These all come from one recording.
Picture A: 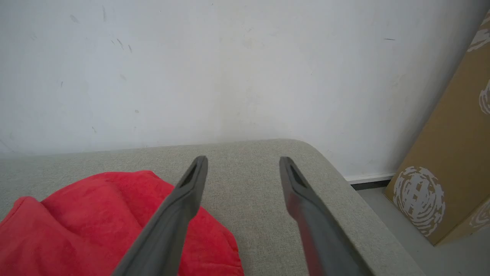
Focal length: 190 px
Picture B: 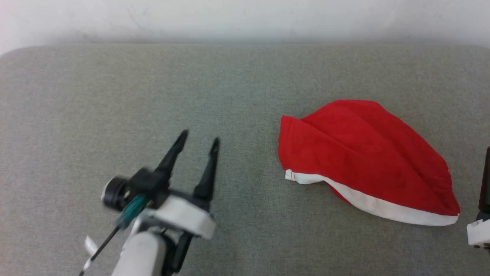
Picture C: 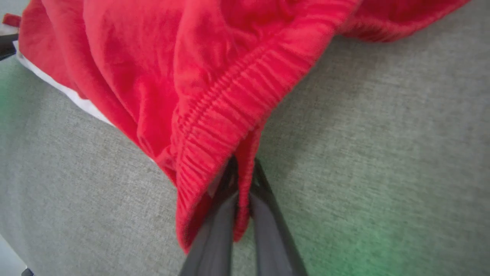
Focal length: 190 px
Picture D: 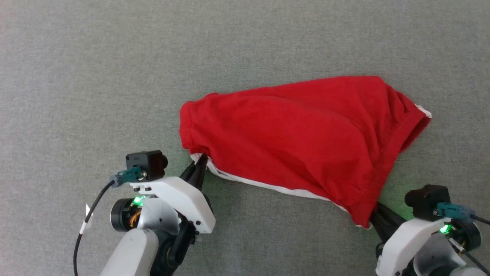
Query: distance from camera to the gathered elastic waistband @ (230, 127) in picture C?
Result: ~61 millimetres
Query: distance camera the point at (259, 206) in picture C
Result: ~70 millimetres
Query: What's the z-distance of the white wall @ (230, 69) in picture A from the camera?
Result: ~468 millimetres
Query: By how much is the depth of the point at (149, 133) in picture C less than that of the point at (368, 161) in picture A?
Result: 645 millimetres
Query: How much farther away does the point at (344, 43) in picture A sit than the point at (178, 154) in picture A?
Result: ~73 millimetres
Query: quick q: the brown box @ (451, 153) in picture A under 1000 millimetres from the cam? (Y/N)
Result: Y
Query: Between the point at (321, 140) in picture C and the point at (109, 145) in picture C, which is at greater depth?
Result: the point at (109, 145) in picture C
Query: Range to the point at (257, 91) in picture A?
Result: ~511 millimetres
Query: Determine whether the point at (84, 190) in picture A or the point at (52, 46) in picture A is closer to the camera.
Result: the point at (84, 190) in picture A
